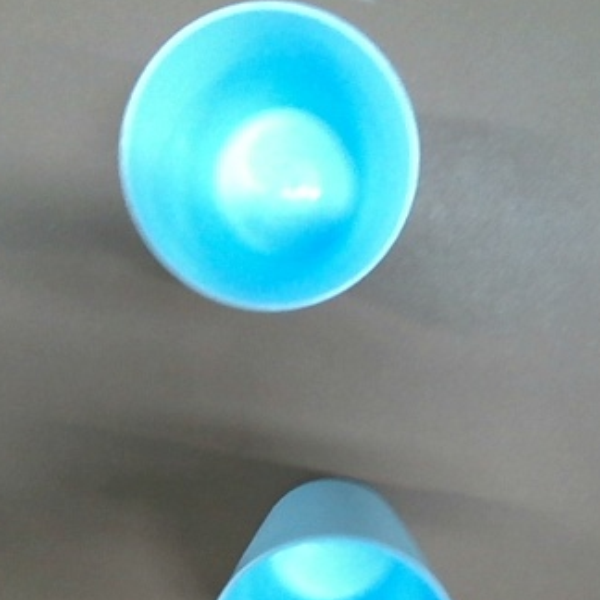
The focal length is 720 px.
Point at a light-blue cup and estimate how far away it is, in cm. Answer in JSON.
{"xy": [271, 152], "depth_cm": 26.0}
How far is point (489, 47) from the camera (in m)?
0.254
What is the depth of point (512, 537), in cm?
29.4
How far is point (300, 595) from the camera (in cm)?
29.4
